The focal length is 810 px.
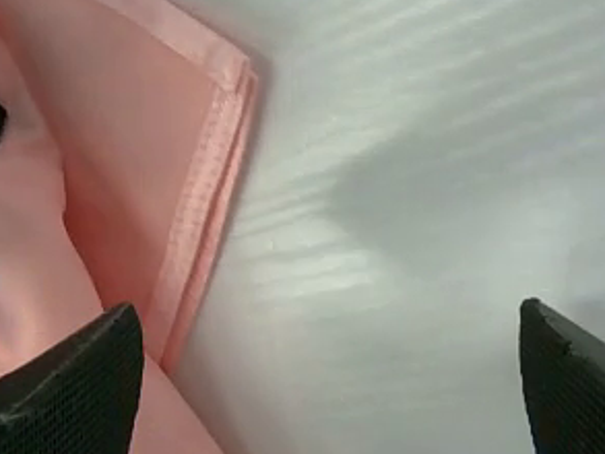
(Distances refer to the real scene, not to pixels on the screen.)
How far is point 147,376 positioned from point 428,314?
0.073m

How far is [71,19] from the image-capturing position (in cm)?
19.8

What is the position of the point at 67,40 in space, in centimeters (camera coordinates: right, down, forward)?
(-5.8, -4.6, 20.0)

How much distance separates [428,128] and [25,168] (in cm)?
10.2

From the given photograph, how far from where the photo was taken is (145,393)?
0.199 meters

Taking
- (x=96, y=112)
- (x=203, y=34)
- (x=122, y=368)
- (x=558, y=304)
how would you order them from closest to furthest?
(x=122, y=368), (x=558, y=304), (x=203, y=34), (x=96, y=112)

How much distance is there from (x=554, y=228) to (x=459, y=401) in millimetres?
46

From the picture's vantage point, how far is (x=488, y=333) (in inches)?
6.70

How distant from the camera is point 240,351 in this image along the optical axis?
20.3 centimetres

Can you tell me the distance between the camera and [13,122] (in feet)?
0.677

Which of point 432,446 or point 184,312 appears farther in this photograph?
point 184,312

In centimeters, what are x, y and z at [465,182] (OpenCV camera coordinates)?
(3.3, -0.9, 16.3)

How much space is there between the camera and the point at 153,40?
0.188m

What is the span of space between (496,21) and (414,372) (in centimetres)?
7.9

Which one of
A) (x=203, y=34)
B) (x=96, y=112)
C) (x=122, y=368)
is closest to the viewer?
(x=122, y=368)

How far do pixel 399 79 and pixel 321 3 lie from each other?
23 millimetres

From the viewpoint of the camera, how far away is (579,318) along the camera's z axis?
0.160 meters

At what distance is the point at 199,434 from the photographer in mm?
206

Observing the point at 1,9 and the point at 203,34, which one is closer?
the point at 203,34

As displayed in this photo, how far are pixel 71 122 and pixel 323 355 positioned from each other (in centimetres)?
8.7

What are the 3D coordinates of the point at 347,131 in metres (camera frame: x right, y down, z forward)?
(0.010, -0.021, 0.173)

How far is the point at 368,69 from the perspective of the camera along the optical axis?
167 mm
